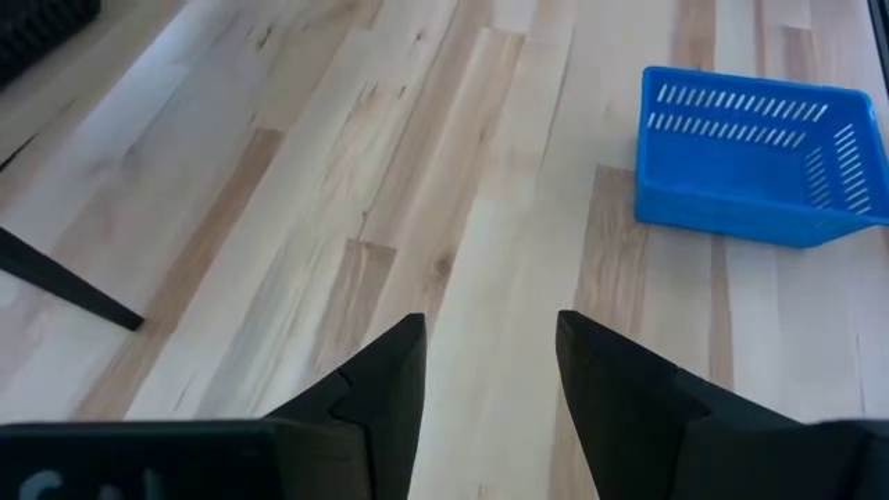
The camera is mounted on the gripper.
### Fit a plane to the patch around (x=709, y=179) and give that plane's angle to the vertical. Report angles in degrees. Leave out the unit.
89

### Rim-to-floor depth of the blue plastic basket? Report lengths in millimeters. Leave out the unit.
55

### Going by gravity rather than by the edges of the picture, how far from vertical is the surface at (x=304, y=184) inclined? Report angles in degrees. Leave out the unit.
90

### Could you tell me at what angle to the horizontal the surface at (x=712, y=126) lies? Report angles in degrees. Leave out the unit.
83

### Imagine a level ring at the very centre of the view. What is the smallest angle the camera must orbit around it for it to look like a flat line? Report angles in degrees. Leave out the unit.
62

